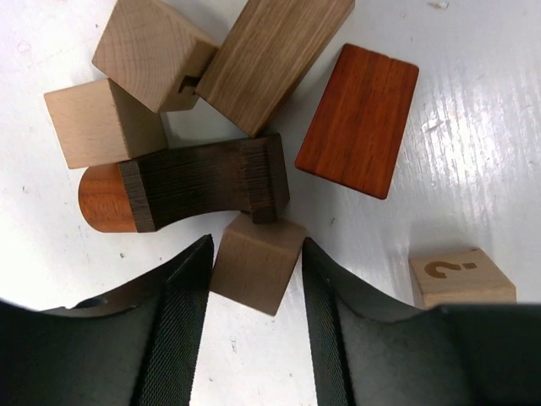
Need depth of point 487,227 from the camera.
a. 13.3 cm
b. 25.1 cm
a. 13.3 cm
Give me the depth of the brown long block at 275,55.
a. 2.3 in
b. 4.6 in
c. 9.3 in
b. 4.6 in
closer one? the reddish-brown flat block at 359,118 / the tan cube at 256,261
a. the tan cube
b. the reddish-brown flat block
b. the reddish-brown flat block
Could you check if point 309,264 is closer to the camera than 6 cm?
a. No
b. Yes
a. No
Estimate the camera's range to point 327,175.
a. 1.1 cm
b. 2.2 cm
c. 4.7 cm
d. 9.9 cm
d. 9.9 cm
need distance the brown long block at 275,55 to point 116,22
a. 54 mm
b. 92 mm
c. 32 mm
a. 54 mm
